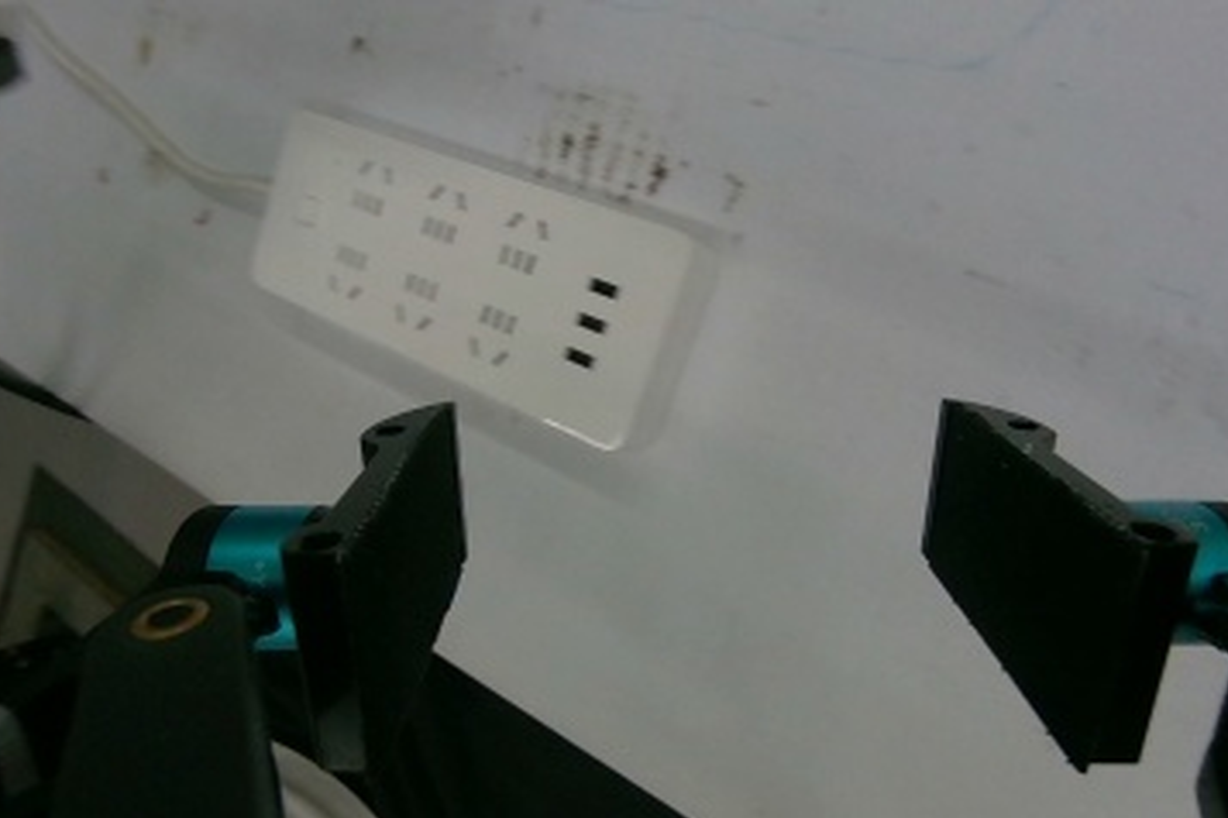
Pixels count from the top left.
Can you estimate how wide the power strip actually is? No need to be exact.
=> 3 in
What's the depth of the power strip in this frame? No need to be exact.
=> 12 in
